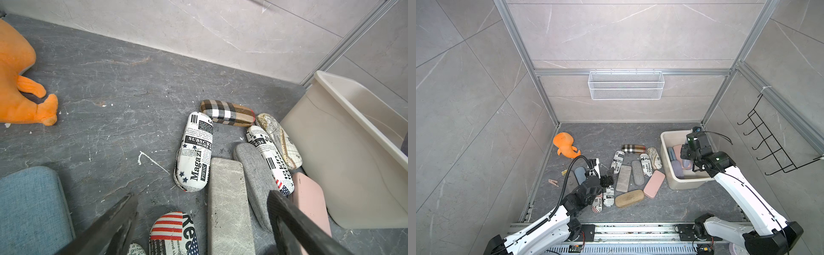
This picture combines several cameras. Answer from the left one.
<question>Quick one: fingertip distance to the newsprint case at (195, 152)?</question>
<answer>6.8 inches</answer>
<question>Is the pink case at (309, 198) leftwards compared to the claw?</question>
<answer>No</answer>
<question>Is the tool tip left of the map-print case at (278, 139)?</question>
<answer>Yes</answer>
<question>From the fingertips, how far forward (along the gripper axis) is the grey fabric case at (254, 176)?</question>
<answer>5.4 inches</answer>
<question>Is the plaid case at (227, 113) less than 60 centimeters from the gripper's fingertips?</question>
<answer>Yes</answer>
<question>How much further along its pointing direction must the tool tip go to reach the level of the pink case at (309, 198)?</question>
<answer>5.1 inches</answer>
